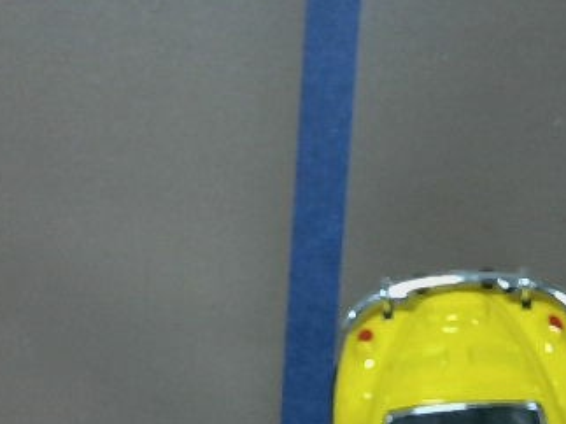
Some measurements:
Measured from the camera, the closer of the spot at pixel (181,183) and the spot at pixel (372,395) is the spot at pixel (372,395).
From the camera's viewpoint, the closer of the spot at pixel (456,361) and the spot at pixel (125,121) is the spot at pixel (456,361).
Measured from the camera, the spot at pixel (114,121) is 16.9 cm away.
